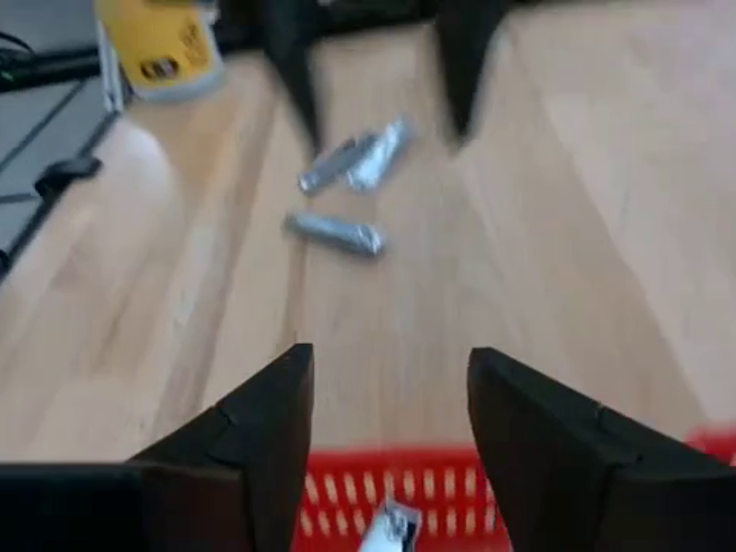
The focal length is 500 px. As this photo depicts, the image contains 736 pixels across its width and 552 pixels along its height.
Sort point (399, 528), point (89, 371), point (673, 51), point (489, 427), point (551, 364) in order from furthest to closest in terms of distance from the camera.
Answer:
1. point (673, 51)
2. point (89, 371)
3. point (551, 364)
4. point (399, 528)
5. point (489, 427)

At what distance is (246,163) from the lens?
0.418 meters

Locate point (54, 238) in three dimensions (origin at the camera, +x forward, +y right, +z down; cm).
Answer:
(37.7, -24.9, -3.0)

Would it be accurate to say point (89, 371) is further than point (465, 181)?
No

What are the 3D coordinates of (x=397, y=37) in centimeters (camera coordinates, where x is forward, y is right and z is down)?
(56.6, 3.3, -27.2)

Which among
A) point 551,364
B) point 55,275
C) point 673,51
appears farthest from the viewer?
point 673,51

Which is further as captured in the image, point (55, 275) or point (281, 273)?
point (55, 275)

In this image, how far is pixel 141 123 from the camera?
19.76 inches

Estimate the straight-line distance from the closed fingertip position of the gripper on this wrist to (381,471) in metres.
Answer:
0.075

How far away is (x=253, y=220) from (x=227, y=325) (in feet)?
0.325

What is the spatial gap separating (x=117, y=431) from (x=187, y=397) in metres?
0.039

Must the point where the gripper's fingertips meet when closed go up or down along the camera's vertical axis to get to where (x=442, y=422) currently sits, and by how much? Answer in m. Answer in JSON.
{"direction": "down", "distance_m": 0.049}

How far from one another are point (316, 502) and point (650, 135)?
0.346 metres

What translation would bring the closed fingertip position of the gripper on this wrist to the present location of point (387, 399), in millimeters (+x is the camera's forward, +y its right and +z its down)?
(134, 5, 42)

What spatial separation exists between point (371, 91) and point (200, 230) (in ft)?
0.749

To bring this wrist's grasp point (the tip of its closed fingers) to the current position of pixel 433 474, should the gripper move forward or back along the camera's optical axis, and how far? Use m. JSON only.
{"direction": "forward", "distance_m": 0.058}

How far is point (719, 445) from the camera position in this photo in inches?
6.14

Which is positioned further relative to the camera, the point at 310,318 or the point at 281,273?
the point at 281,273

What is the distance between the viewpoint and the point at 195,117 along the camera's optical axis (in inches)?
19.43

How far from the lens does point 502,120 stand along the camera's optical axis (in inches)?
16.15

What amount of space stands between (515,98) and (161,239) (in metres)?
0.316

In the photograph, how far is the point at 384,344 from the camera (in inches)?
10.52

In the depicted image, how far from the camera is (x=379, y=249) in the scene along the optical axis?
1.044ft

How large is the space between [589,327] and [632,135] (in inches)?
7.45

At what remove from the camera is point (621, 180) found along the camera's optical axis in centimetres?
33.8

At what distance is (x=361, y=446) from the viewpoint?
22.8cm

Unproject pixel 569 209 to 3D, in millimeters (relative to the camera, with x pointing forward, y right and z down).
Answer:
(324, 129, -43)
